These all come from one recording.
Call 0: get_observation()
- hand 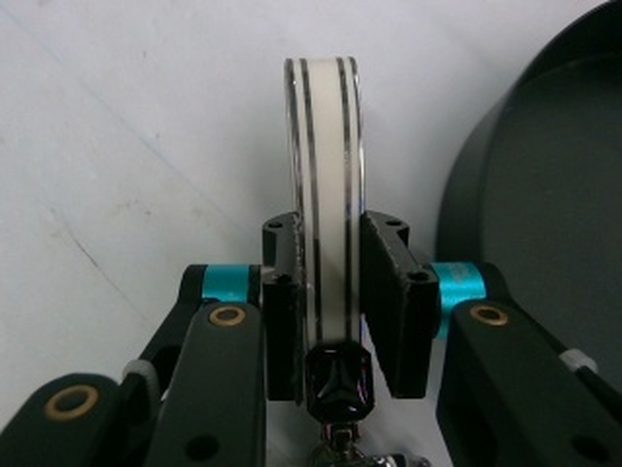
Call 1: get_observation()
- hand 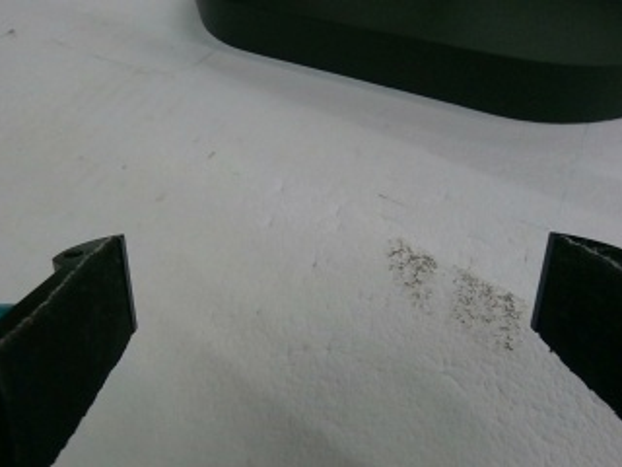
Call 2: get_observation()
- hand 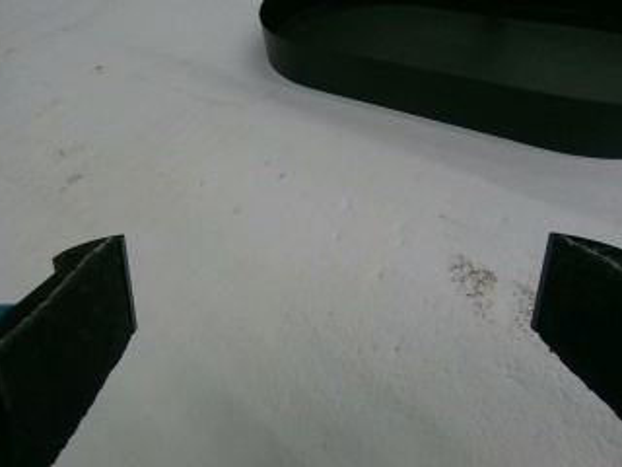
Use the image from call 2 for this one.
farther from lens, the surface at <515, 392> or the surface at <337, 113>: the surface at <337, 113>
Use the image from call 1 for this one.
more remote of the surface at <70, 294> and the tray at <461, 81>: the tray at <461, 81>
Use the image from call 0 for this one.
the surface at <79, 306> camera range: 112 mm
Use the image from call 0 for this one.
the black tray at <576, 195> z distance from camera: 133 mm
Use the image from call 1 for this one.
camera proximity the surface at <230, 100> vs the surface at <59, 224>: the surface at <59, 224>
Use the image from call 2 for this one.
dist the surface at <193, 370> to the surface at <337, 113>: 171 mm
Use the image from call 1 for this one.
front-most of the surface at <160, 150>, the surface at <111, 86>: the surface at <160, 150>
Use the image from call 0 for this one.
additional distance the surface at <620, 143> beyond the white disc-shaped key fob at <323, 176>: 52 mm
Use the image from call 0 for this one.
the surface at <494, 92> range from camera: 140 mm
